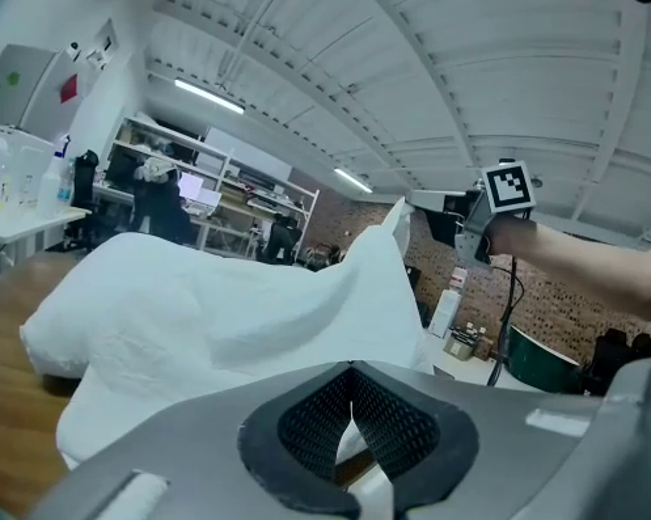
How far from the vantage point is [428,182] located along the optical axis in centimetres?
367.8

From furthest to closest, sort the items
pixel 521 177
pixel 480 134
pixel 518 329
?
pixel 518 329 → pixel 480 134 → pixel 521 177

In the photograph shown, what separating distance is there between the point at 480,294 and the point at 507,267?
0.68 meters

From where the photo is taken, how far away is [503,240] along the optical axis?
215 mm

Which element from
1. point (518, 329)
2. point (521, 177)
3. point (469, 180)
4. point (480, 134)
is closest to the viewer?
point (521, 177)

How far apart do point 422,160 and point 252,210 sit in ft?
10.56

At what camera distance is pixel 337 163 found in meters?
4.46

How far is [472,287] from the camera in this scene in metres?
3.04

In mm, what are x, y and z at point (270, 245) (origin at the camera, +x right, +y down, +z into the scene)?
(-838, -218, 2980)

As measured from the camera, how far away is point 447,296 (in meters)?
3.09

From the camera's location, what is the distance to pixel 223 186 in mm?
3216

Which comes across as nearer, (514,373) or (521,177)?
(521,177)

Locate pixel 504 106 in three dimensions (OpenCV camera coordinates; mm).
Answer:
(1782, -1590, 1219)

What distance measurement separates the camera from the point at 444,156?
2606 mm

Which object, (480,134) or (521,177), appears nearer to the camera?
(521,177)

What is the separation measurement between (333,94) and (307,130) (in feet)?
4.26

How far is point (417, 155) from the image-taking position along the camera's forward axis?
291.9 centimetres

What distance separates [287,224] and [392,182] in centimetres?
290.9

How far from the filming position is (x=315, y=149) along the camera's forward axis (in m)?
4.05

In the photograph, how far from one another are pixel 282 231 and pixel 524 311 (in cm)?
418.7

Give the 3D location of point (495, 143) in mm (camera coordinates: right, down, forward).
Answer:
(2133, -1511, 1763)

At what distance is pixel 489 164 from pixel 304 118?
3125 millimetres

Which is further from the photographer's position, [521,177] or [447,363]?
[447,363]
